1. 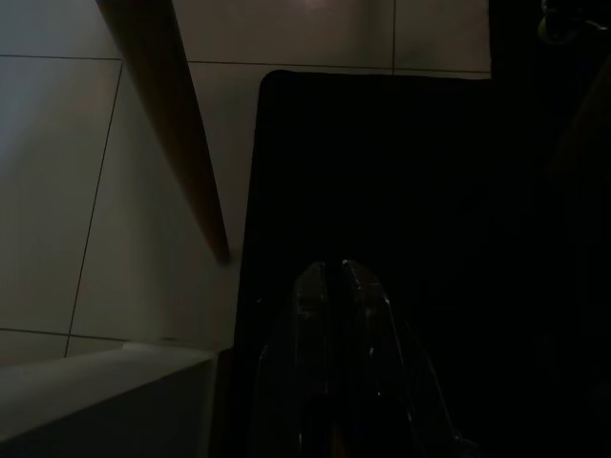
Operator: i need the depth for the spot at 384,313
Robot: 76 millimeters
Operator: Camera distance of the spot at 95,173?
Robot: 813 millimeters
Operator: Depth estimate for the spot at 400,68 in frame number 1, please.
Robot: 832 millimeters
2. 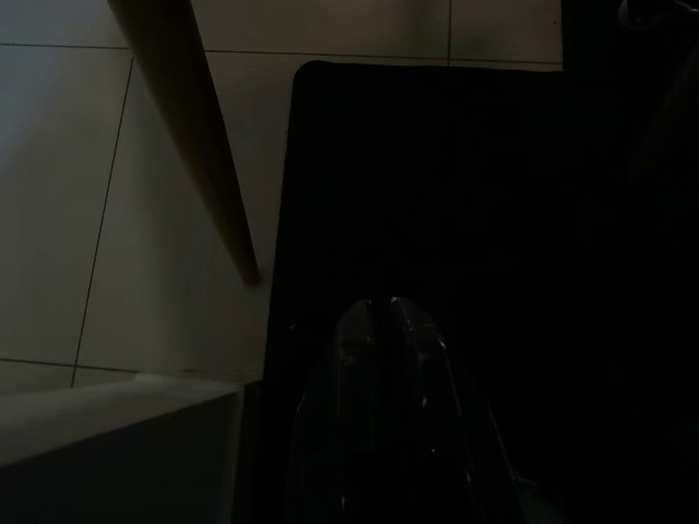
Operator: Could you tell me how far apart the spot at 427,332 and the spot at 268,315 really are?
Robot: 672 millimeters
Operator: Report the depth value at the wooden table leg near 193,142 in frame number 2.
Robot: 363 millimeters
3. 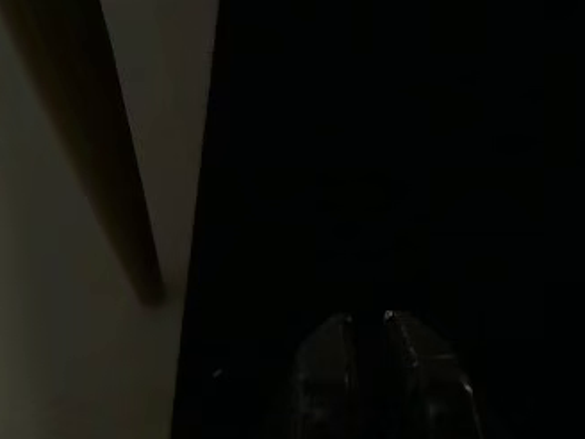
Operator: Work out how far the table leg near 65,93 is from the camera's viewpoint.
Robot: 385 millimeters
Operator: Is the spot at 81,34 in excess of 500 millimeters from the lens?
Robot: no
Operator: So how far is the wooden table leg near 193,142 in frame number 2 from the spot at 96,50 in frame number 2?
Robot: 685 millimeters
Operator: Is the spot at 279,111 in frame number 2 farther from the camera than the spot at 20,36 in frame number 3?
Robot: yes
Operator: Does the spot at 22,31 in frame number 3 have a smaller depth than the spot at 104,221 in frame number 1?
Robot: yes
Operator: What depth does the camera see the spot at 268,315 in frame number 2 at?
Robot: 732 millimeters
